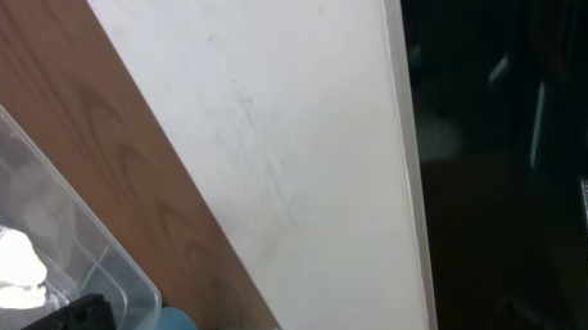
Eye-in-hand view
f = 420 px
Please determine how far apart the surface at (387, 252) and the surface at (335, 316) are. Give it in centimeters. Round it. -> Looks like 27 cm.
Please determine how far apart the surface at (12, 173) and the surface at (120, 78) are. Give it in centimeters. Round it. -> Looks like 29 cm.
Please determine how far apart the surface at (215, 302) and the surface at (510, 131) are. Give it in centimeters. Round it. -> Looks like 57 cm.
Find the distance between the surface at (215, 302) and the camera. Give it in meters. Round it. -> The depth is 0.74 m.
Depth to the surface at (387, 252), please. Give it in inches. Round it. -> Maybe 33 in.
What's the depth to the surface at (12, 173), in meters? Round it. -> About 0.32 m.
